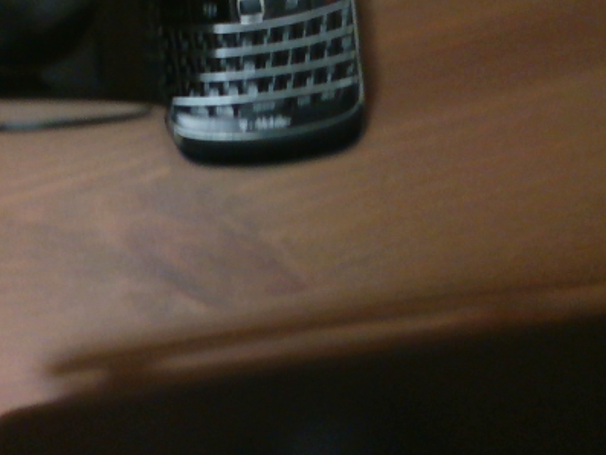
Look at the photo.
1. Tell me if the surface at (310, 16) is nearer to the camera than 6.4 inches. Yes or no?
No.
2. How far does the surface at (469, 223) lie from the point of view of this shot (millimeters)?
275 millimeters.
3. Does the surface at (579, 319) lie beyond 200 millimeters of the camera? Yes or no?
Yes.
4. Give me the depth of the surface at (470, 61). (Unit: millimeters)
268 millimeters.
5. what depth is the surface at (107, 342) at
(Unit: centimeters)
28.4 centimeters.
